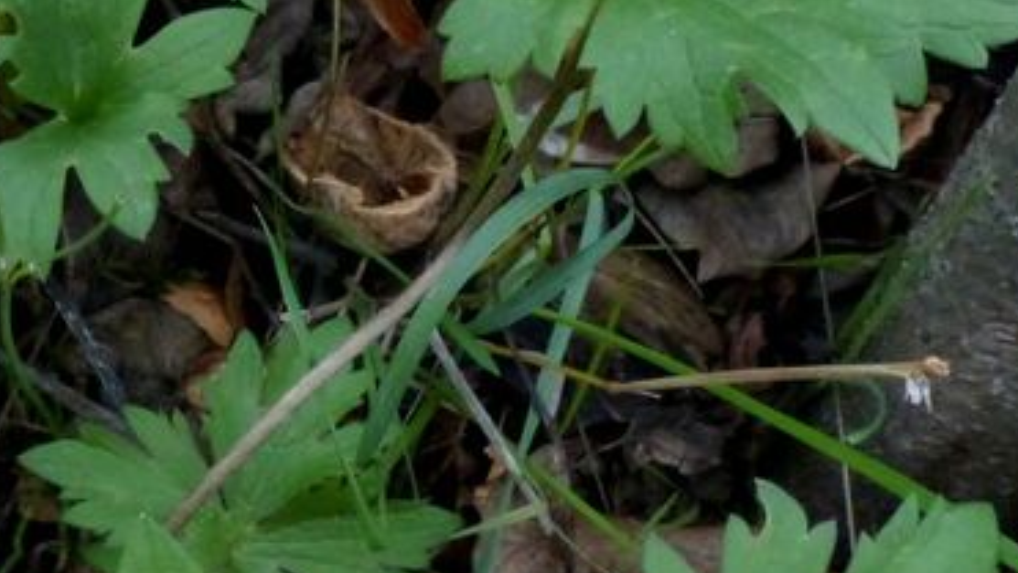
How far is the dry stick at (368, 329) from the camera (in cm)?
34.1
